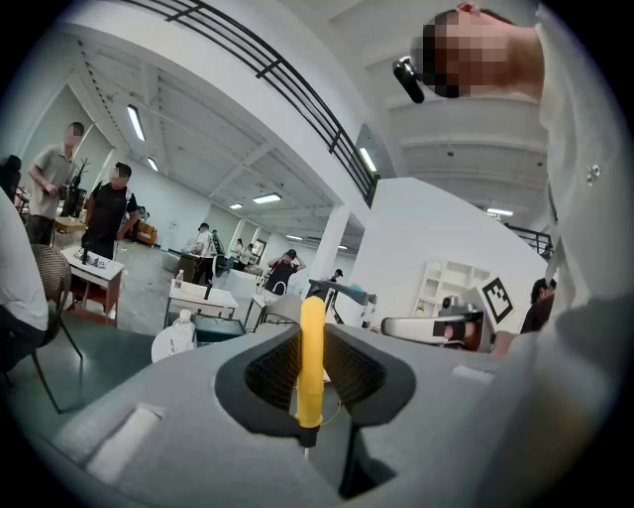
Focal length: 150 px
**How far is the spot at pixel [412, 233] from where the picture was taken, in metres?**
The camera is 2.443 m from the spot at pixel [412, 233].

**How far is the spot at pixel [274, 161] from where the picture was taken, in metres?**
The camera is 2.304 m from the spot at pixel [274, 161].

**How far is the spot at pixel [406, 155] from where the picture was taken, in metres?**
The camera is 4.401 m from the spot at pixel [406, 155].

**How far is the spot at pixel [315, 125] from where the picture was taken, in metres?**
The camera is 1.942 m from the spot at pixel [315, 125].

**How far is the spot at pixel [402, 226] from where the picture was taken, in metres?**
The camera is 2.609 m from the spot at pixel [402, 226].

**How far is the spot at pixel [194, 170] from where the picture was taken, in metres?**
The camera is 3.290 m from the spot at pixel [194, 170].

